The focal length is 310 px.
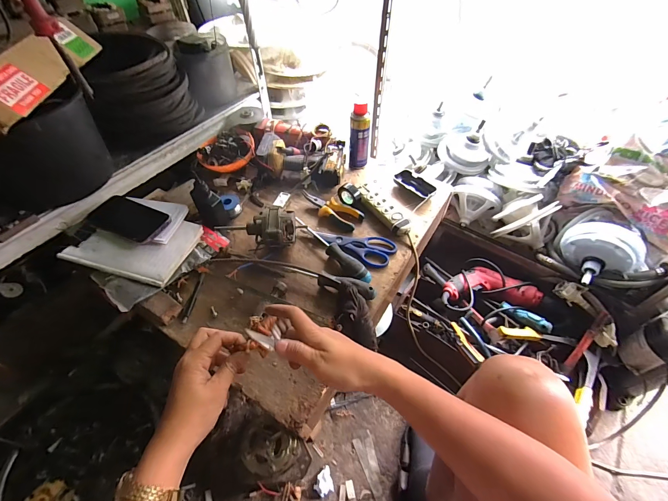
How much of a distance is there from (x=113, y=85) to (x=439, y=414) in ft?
2.68

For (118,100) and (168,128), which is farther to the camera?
(168,128)

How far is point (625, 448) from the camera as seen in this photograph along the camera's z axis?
713mm

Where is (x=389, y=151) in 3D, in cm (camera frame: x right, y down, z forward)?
(18.0, -31.9, 100.7)

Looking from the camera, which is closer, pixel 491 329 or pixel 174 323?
pixel 174 323

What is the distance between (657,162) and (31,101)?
1124 millimetres

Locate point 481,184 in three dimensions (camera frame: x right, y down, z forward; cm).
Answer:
(40.1, -18.0, 84.8)

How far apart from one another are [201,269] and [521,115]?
34.31 inches

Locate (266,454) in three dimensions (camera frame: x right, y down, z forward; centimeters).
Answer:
(-13.9, 41.7, 63.8)

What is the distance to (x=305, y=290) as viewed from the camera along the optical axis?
0.61 meters

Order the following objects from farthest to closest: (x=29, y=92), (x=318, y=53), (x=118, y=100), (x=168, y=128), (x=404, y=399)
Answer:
(x=318, y=53) > (x=168, y=128) > (x=118, y=100) > (x=29, y=92) > (x=404, y=399)

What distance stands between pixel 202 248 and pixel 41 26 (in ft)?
1.30

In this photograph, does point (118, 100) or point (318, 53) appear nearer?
point (118, 100)

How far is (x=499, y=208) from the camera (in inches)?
32.57

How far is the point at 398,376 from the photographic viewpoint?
0.32 m

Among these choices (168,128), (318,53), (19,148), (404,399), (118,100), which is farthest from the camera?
(318,53)

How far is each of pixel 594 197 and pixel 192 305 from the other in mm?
890

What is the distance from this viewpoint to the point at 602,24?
2.712 feet

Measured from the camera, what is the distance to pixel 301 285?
61.7 cm

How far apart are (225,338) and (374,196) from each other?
0.49 meters

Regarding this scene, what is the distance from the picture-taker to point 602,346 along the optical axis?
2.286ft

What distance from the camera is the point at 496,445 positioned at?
0.920ft

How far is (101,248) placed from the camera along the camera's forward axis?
60.4 centimetres
